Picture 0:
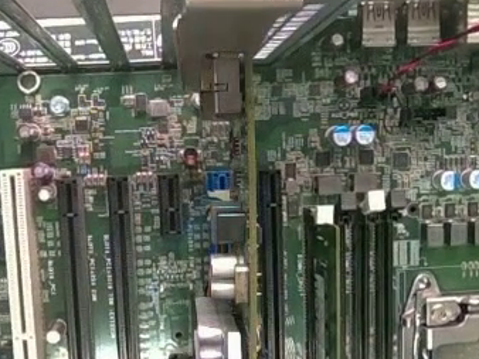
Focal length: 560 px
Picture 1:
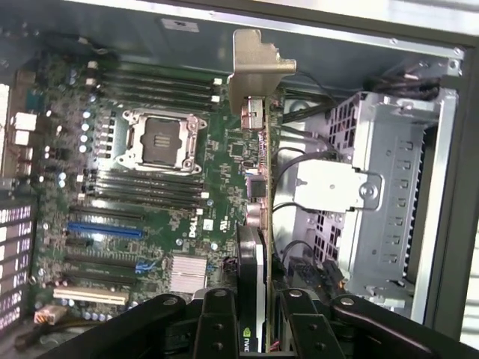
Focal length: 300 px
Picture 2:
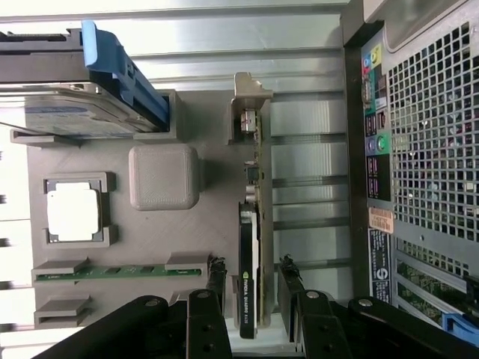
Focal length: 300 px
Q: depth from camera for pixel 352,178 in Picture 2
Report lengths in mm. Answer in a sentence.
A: From where the picture was taken, pixel 352,178 in Picture 2 is about 259 mm away.
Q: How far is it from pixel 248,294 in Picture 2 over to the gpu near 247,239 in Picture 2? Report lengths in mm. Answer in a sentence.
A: The direct distance between pixel 248,294 in Picture 2 and the gpu near 247,239 in Picture 2 works out to 37 mm.
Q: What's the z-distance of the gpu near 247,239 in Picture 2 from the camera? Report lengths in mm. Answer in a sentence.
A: From where the picture was taken, the gpu near 247,239 in Picture 2 is about 194 mm away.
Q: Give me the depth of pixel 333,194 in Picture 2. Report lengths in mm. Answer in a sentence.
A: From the lens, pixel 333,194 in Picture 2 is about 277 mm away.
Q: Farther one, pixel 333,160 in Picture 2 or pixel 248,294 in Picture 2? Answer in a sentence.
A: Depth comparison of pixel 333,160 in Picture 2 and pixel 248,294 in Picture 2: the farther is pixel 333,160 in Picture 2.
